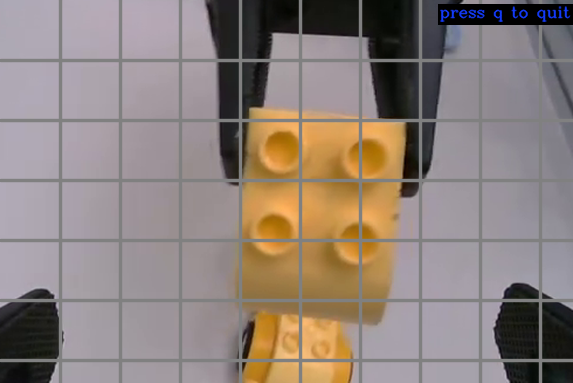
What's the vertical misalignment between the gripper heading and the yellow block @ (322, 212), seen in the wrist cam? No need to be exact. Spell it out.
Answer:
Up two centimetres
